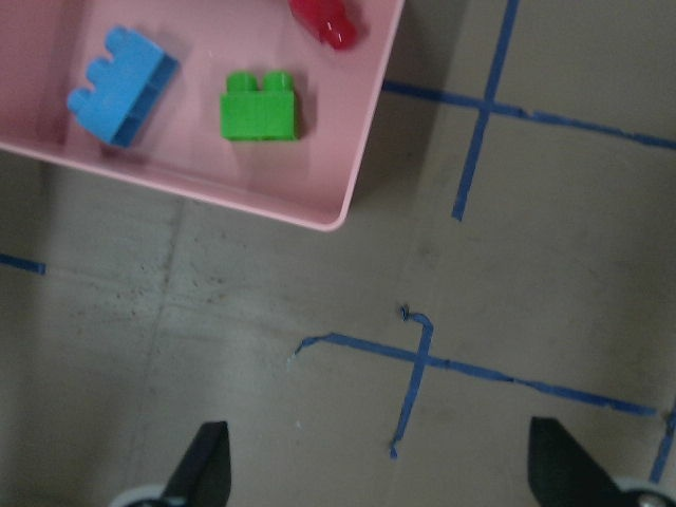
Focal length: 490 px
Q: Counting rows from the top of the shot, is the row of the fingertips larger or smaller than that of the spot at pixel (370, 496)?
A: The row number is smaller for the fingertips.
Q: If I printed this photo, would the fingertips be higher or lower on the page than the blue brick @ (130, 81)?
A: The fingertips are lower in the photo.
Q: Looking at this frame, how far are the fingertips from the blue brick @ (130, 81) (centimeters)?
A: Looks like 37.9 cm.
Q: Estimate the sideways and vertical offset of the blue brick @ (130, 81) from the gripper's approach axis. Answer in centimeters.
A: Move the gripper 19.1 cm to the left and 17.4 cm up.
